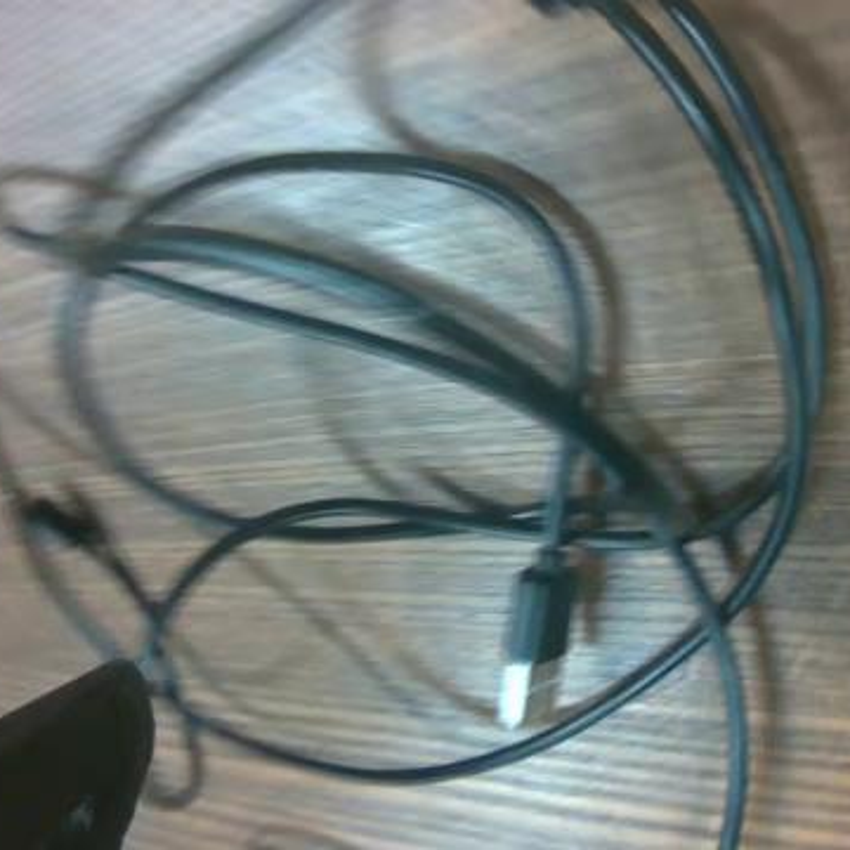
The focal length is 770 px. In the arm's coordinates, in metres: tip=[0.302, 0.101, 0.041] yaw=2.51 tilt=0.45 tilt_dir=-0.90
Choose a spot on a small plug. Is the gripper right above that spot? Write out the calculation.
Small plug: pixel (544, 582)
Going straight down, the gripper lands at: (640, 541)
Gap right in the picture ≈ -0.015 m
Gap up in the picture ≈ -0.007 m
Picture right, in the arm's axes = (cos(yaw), sin(yaw)) = (cos(2.51), sin(2.51)) = (-0.807, 0.590)
Picture up, in the arm's axes = (-sin(yaw), cos(yaw)) = (-0.590, -0.807)
Move = gap right · picture right + gap up · picture up = -0.015 · (-0.807, 0.590) + (-0.007) · (-0.590, -0.807) = (0.016, -0.003) m
New position = tip + move = (0.302, 0.101) + (0.016, -0.003) = (0.318, 0.098) m
Length of the move = √(0.016² + (-0.003)²) = 0.016 m
Lined up (within 0.02 m)? 0.016 < 0.02, so yes
